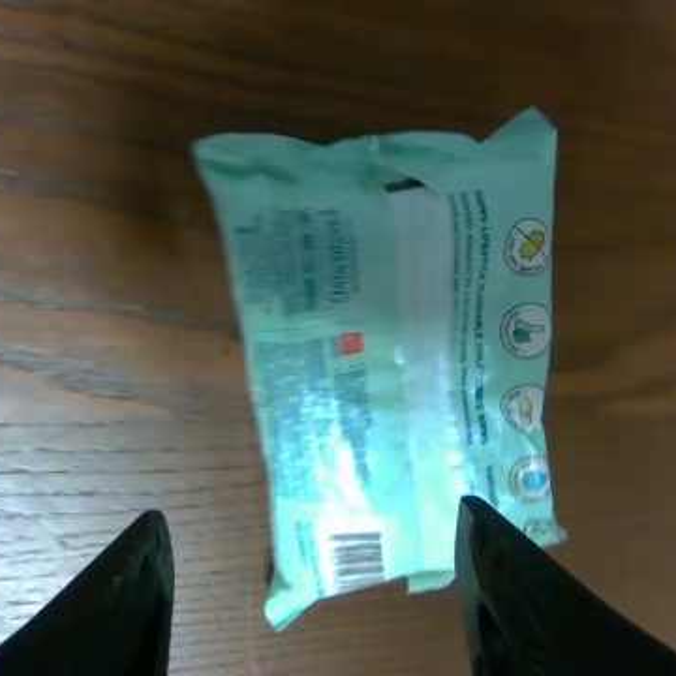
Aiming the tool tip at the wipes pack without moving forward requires 2 centimetres to the right and 4 centimetres up.
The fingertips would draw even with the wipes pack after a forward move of 4 centimetres.
